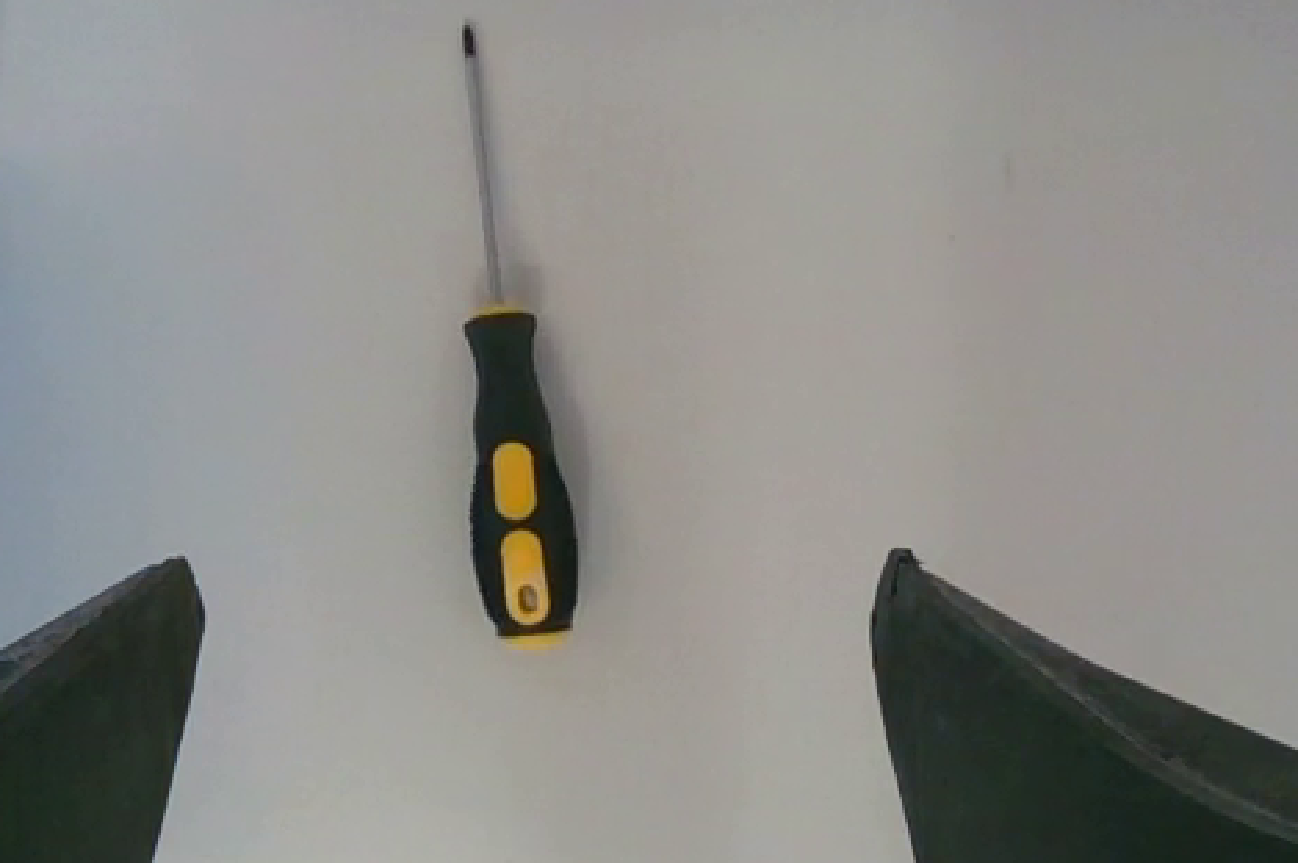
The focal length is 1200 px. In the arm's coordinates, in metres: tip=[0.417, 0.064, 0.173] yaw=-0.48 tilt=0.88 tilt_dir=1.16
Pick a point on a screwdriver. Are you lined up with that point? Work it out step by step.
Screwdriver: pixel (518, 485)
Spot straight below the gripper: (578, 519)
Offset right in the picture ≈ -0.014 m
Offset up in the picture ≈ 0.008 m
Picture right, in the arm's axes = (cos(yaw), sin(yaw)) = (cos(-0.48), sin(-0.48)) = (0.887, -0.462)
Picture up, in the arm's axes = (-sin(yaw), cos(yaw)) = (0.462, 0.887)
Move = offset right · picture right + offset up · picture up = -0.014 · (0.887, -0.462) + 0.008 · (0.462, 0.887) = (-0.009, 0.014) m
New position = tip + move = (0.417, 0.064) + (-0.009, 0.014) = (0.408, 0.078) m
Distance to move = √((-0.009)² + 0.014²) = 0.017 m
Lined up (within 0.02 m)? 0.017 < 0.02, so yes
